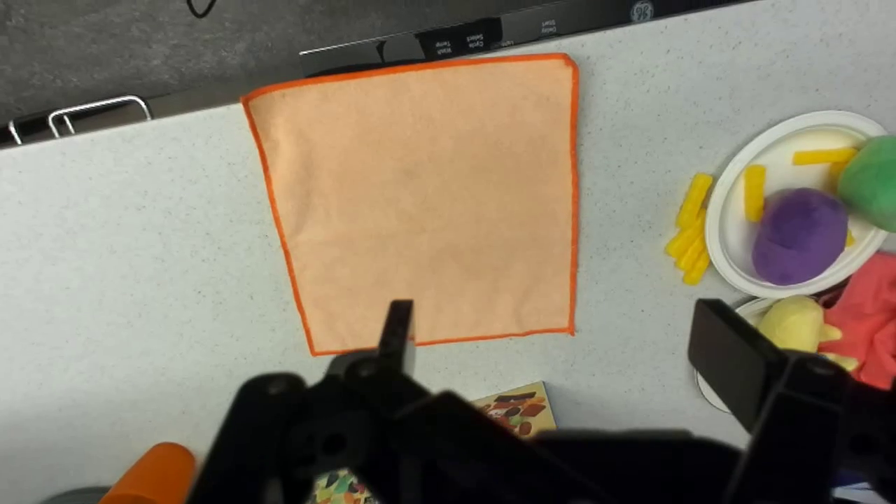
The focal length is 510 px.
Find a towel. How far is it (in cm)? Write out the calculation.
Position in the image: (427, 203)
Endpoints: (273, 217), (578, 192)
Apparent size = √((578 − 273)² + (217 − 192)²) = 306 px
Physical size ≈ 28.2 cm
Distance from the camera = focal length × physical size ÷ apparent size = 510 × 28.2 ÷ 306 = 47.0 cm
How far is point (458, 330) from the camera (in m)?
0.536
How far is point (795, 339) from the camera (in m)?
0.494
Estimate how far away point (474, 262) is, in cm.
50.2
